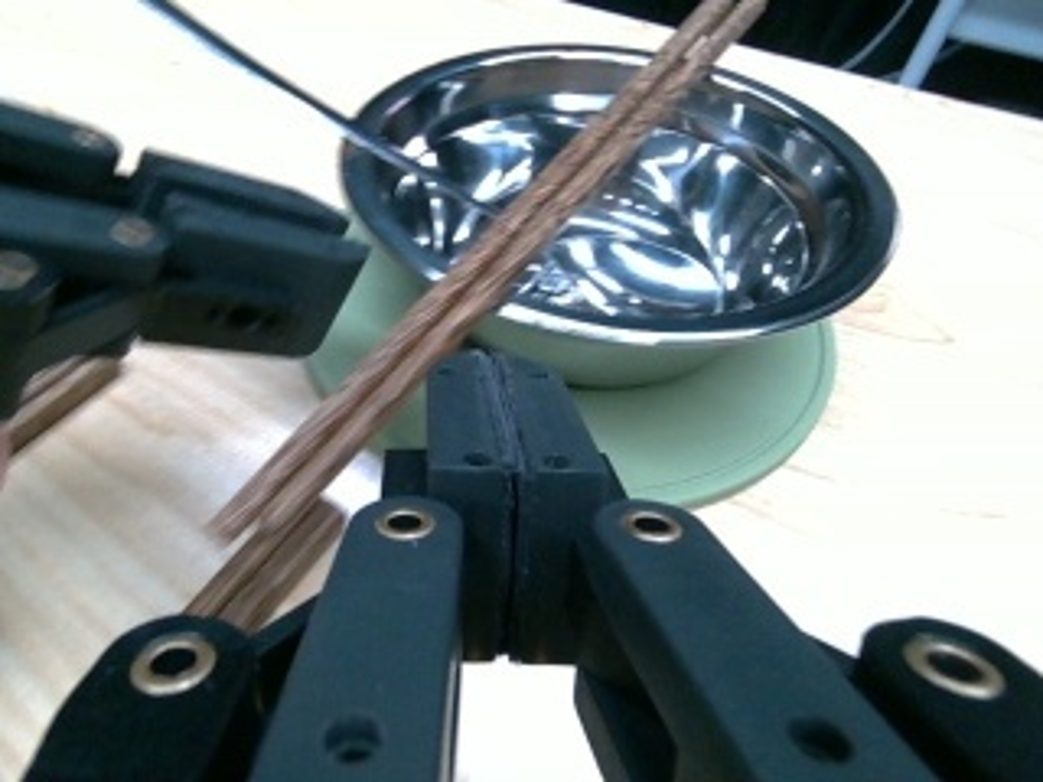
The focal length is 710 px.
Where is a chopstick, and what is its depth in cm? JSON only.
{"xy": [278, 496], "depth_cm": 10.7}
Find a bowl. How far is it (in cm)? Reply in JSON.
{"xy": [731, 239], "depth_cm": 20.6}
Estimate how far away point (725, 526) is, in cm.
16.9
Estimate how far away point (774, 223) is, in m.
0.20
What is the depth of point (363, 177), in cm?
17.3
